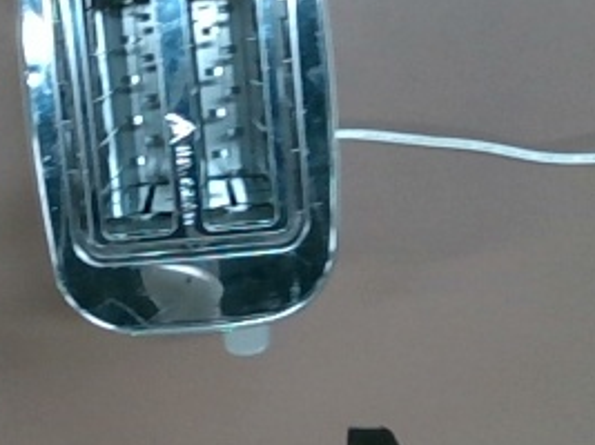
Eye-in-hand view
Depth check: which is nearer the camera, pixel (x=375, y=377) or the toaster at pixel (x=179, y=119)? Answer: The toaster at pixel (x=179, y=119).
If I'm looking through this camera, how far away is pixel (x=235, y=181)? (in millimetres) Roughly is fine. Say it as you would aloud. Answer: Four hundred fifty-one millimetres.
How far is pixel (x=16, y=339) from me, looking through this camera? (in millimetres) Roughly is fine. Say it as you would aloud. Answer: Six hundred twenty-six millimetres.
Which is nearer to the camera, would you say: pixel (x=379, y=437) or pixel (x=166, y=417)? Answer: Pixel (x=379, y=437).
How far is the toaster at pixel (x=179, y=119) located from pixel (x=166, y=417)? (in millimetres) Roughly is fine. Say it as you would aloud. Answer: Two hundred ninety-eight millimetres.
